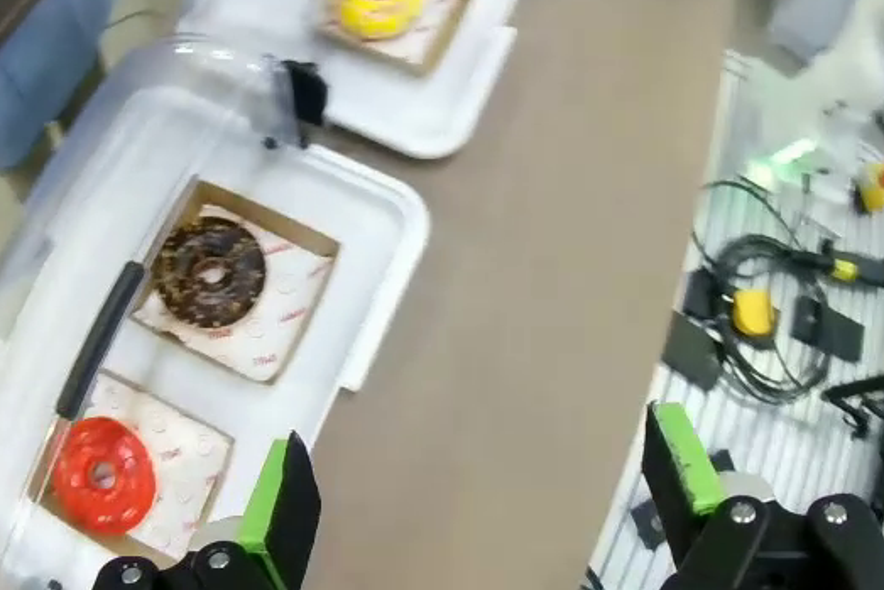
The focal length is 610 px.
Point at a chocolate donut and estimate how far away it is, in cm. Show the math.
Location: (210, 262)
Edge pixels: (171, 311), (250, 232)
Size in the image = √((250 − 171)² + (311 − 232)²) = 112 px
Physical size ≈ 9.1 cm
Distance = focal length × physical size ÷ size in the image = 610 × 9.1 ÷ 112 = 49.6 cm
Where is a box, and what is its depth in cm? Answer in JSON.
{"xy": [416, 51], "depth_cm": 58.7}
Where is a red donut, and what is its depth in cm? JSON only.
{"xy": [105, 477], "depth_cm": 41.4}
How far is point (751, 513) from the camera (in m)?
0.087
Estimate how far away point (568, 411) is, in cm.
51.7
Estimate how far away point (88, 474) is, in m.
0.405
